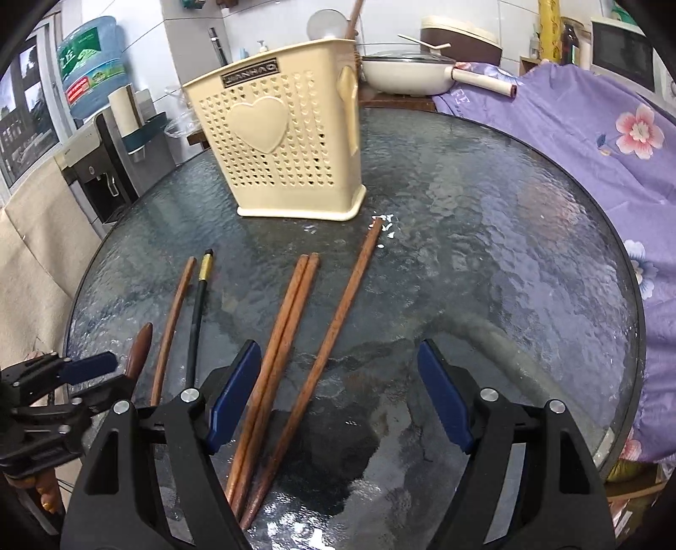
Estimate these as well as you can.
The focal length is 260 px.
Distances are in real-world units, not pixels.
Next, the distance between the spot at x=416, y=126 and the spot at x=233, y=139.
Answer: 13.8 inches
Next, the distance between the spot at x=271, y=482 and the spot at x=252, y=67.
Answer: 10.3 inches
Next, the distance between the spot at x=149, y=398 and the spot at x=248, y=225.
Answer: 7.4 inches
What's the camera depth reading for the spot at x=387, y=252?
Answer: 7.9 inches
